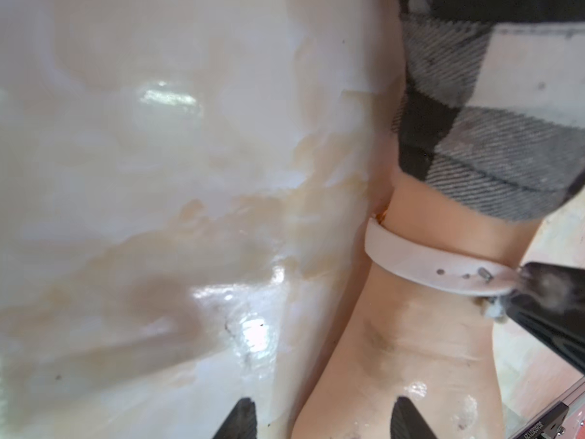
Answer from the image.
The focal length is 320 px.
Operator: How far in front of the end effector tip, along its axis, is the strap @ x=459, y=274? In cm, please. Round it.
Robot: 2
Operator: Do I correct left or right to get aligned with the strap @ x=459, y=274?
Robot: right
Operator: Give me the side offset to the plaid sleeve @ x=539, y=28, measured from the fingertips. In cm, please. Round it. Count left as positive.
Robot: -4
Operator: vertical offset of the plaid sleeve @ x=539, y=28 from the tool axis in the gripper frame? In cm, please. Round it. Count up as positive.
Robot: 9
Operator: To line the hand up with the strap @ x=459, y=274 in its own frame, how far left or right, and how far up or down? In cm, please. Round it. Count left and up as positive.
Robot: -4, 3
